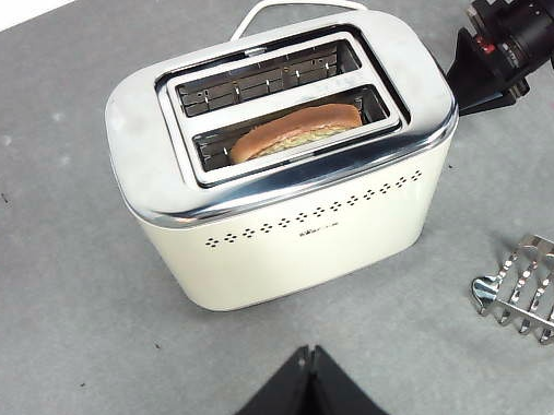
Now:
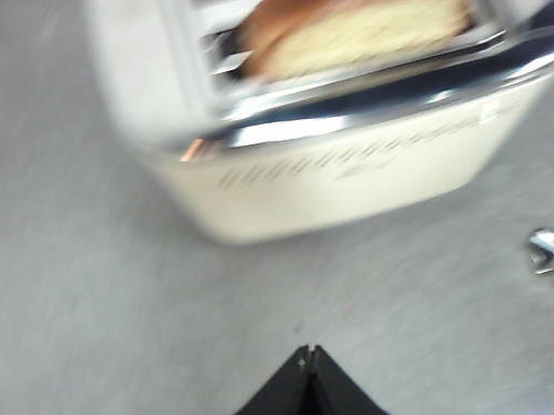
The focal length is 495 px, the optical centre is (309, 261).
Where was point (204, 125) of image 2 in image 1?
[196, 194]
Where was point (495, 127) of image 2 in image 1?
[414, 190]
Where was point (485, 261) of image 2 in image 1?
[437, 308]
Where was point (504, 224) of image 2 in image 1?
[448, 277]
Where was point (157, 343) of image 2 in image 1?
[158, 407]
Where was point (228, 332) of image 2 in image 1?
[221, 391]
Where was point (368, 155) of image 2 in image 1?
[319, 215]
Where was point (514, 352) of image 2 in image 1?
[473, 383]
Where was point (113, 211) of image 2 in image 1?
[117, 298]
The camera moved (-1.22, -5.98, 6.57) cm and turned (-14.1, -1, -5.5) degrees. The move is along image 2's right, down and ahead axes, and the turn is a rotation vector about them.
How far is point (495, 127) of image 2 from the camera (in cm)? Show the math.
Same point in image 1: (414, 190)
Lens distortion: small
Corrected for the turn = (414, 190) rotated by (14.1, 1, 5.5) degrees = (443, 70)
Parallax in y = 70 − 127 = -57 px
Pixels from centre = 70 − 261 = -191 px
Depth = (focal length × move down − pixels from centre × move ahead) / parallax = (495 × (-5.98) − (-191) × 6.57) / (-57) = (-2960.1 − (-1254.87)) / (-57) = -1705.23 / (-57) = 29.9 cm
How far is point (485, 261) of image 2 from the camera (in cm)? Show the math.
Same point in image 1: (437, 308)
Lens distortion: small
Corrected for the turn = (437, 308) rotated by (14.1, 1, 5.5) degrees = (448, 198)
Parallax in y = 198 − 261 = -63 px
Pixels from centre = 198 − 261 = -63 px
Depth = (focal length × move down − pixels from centre × move ahead) / parallax = (495 × (-5.98) − (-63) × 6.57) / (-63) = (-2960.1 − (-413.91)) / (-63) = -2546.19 / (-63) = 40.4 cm
